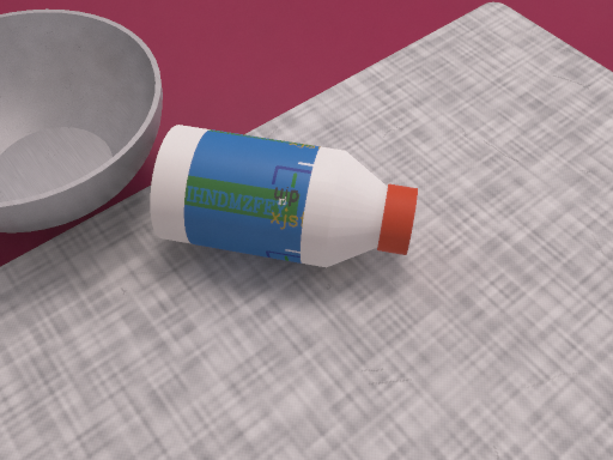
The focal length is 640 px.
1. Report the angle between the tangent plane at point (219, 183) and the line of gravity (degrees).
roughly 58°
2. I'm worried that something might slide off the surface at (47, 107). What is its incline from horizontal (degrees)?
roughly 42°
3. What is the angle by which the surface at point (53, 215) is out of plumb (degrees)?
roughly 17°
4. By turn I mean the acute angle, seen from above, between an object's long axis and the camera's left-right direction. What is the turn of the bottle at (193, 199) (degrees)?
roughly 12°
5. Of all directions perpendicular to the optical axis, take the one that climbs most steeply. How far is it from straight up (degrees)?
roughly 54°
